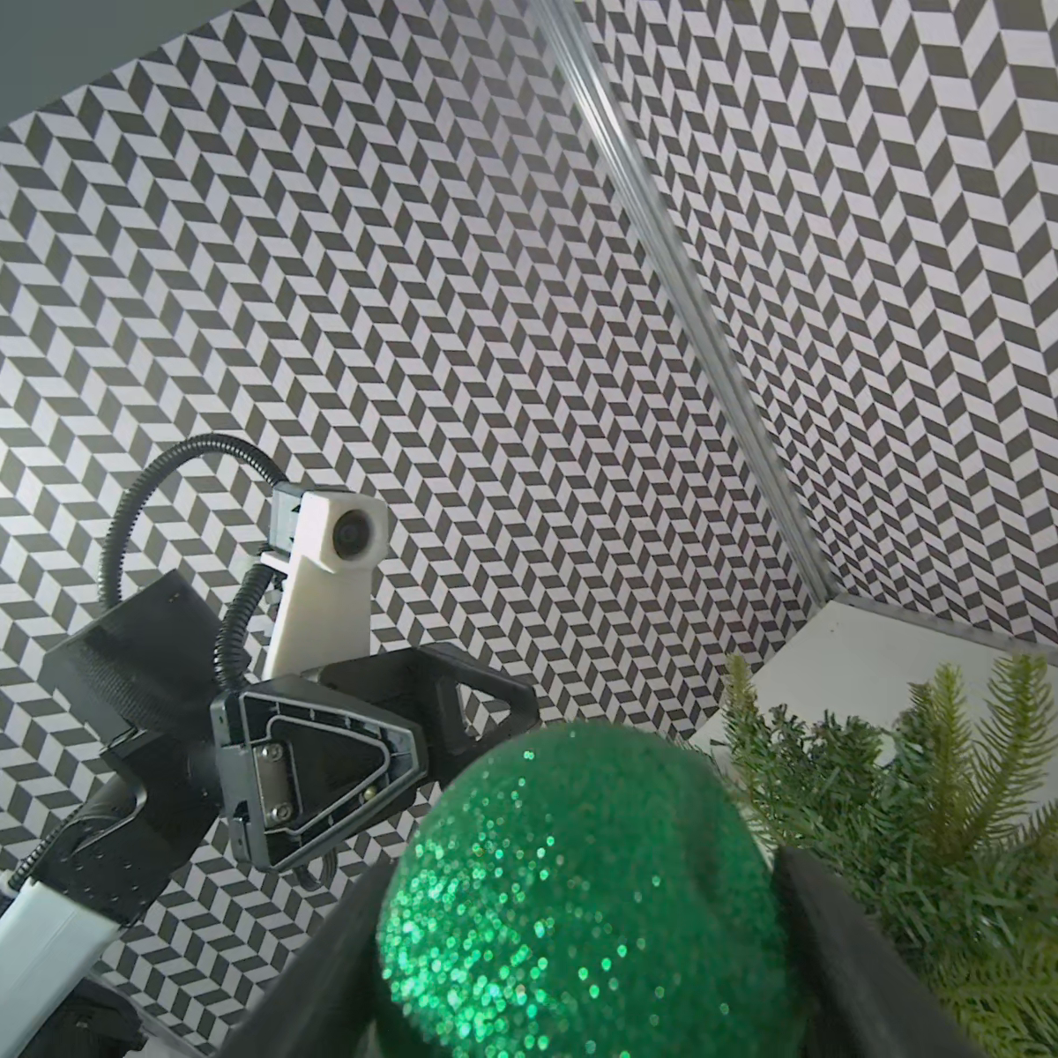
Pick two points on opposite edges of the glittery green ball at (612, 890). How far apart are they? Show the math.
Real size ≈ 4.8 cm
Edge pixels: (390, 890), (772, 890)
Size in pixels = 772 - 390 = 382 px
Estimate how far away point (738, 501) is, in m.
0.872
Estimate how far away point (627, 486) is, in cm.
79.9
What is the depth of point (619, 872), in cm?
6.9
